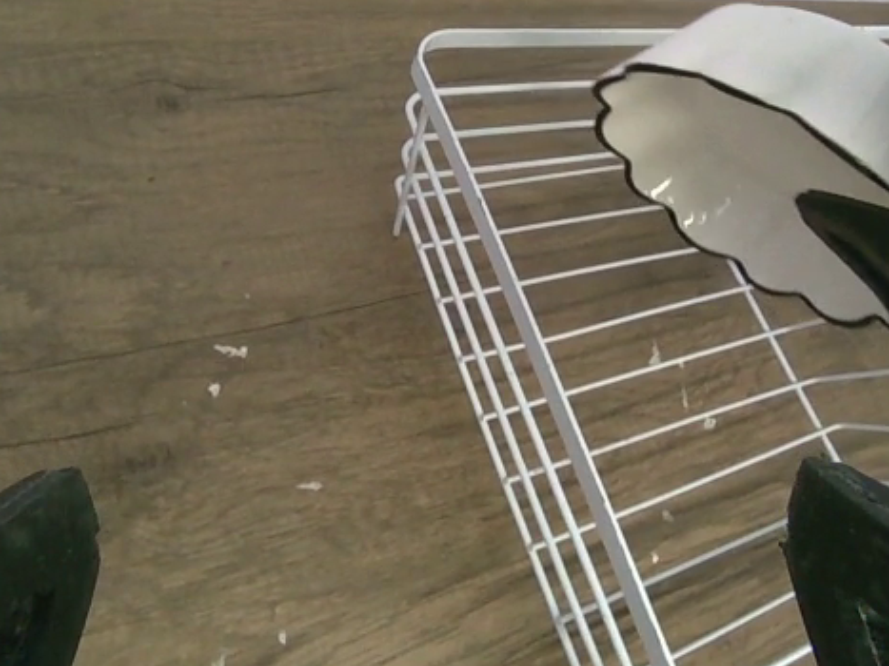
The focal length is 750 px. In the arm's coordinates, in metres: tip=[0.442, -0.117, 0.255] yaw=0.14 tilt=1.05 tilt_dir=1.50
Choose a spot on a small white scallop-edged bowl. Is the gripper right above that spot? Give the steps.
Small white scallop-edged bowl: at (844, 115)
Where the gripper would land: (235, 654)
Gap right in the image ≈ 0.127 m
Gap up in the image ≈ 0.118 m
Image right, in the arm's axes = (cos(yaw), sin(yaw)) = (cos(0.14), sin(0.14)) = (0.990, 0.140)
Image up, in the arm's axes = (-sin(yaw), cos(yaw)) = (-0.140, 0.990)
Move = gap right · image right + gap up · image up = 0.127 · (0.990, 0.140) + 0.118 · (-0.140, 0.990) = (0.109, 0.135) m
New position = tip + move = (0.442, -0.117) + (0.109, 0.135) = (0.551, 0.018) m
Distance to move = √(0.109² + 0.135²) = 0.174 m
Lined up (within 0.02 m)? 0.174 ≥ 0.02, so no
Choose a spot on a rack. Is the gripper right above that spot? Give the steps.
Rack: at (650, 394)
Where the gripper would land: (235, 654)
Gap right in the image ≈ 0.206 m
Gap up in the image ≈ 0.129 m
Image right, in the arm's axes = (cos(yaw), sin(yaw)) = (cos(0.14), sin(0.14)) = (0.990, 0.140)
Image up, in the arm's axes = (-sin(yaw), cos(yaw)) = (-0.140, 0.990)
Move = gap right · image right + gap up · image up = 0.206 · (0.990, 0.140) + 0.129 · (-0.140, 0.990) = (0.186, 0.157) m
New position = tip + move = (0.442, -0.117) + (0.186, 0.157) = (0.628, 0.040) m
Distance to move = √(0.186² + 0.157²) = 0.243 m
Lined up (within 0.02 m)? 0.243 ≥ 0.02, so no
